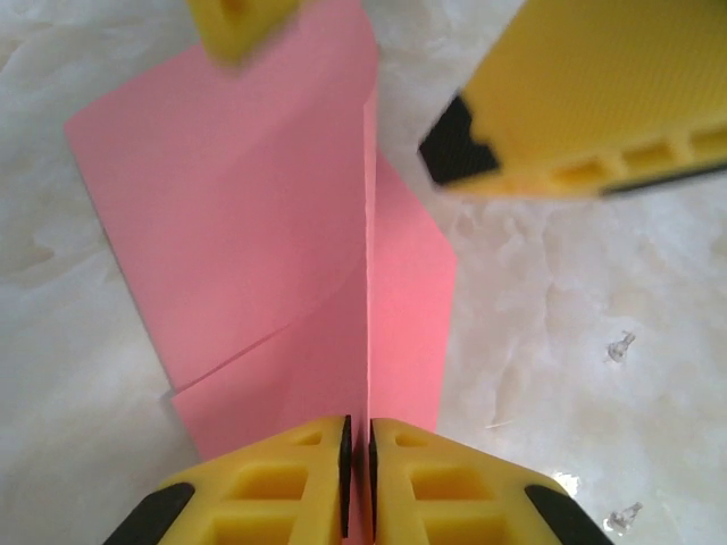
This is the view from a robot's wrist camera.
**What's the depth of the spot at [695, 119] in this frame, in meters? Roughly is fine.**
0.07 meters or so.

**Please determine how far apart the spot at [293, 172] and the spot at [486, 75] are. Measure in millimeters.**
About 80 millimeters.

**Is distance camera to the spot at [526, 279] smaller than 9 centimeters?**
no

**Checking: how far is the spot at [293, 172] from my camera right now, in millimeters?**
It's about 157 millimeters away.

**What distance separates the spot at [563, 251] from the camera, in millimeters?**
The depth is 167 millimeters.

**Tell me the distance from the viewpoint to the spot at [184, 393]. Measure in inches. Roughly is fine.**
About 5 inches from the camera.

